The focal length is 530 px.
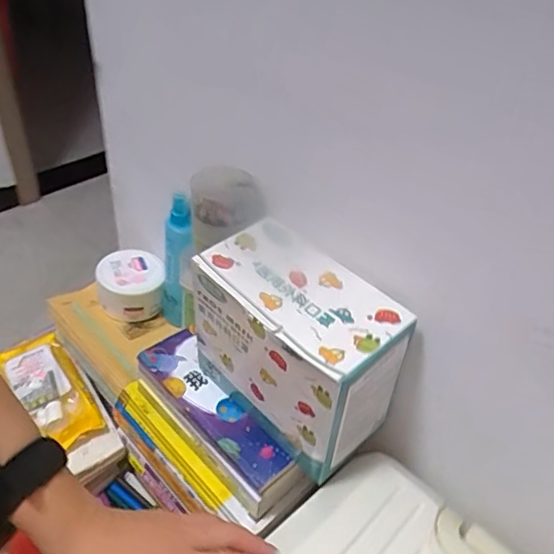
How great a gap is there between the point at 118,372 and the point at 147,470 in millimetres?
129

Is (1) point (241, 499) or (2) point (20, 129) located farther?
(2) point (20, 129)

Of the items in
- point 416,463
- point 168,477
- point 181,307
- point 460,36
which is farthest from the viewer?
point 181,307

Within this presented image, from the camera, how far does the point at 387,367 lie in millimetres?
433

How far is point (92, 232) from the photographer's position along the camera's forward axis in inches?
80.03

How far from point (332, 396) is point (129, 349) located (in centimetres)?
40.5

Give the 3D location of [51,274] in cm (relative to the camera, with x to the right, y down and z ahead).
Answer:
(-87.8, -0.8, 206.2)

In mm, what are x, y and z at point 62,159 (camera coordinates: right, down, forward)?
(-831, -454, 2054)

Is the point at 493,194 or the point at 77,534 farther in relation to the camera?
the point at 77,534

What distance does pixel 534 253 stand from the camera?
321 millimetres

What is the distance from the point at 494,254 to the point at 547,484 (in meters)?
0.221

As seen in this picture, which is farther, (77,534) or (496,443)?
(496,443)

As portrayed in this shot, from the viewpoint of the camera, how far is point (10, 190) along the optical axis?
2.088 meters

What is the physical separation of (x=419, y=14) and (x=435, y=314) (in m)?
0.276

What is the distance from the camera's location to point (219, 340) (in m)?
0.519

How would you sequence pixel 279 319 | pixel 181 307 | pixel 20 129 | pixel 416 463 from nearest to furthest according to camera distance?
pixel 279 319, pixel 416 463, pixel 181 307, pixel 20 129

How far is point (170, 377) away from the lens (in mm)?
581

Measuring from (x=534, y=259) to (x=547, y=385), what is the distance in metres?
0.127

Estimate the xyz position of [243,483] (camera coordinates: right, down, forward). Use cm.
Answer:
(-3.3, 20.6, 52.6)

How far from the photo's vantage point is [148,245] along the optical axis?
30.21 inches

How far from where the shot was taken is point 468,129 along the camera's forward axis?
0.845 feet

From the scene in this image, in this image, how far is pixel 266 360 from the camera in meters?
0.464

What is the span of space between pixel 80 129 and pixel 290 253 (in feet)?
5.727
